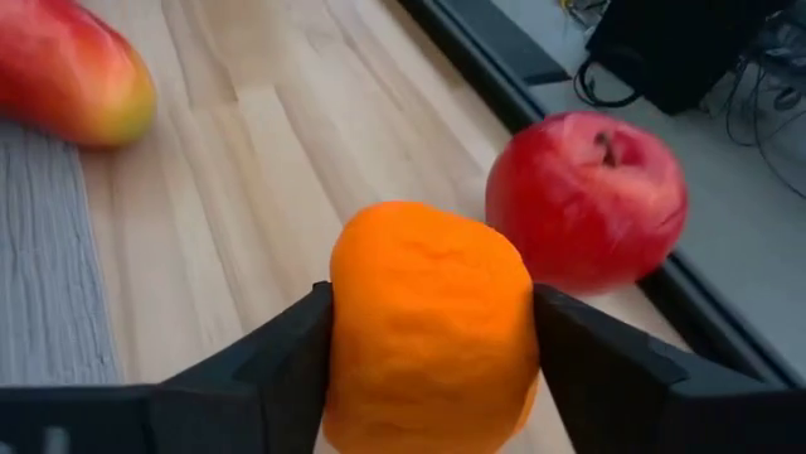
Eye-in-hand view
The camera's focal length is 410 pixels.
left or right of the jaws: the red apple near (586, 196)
right
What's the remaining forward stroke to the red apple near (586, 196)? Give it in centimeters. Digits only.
5
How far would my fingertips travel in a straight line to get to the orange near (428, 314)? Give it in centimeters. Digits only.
2
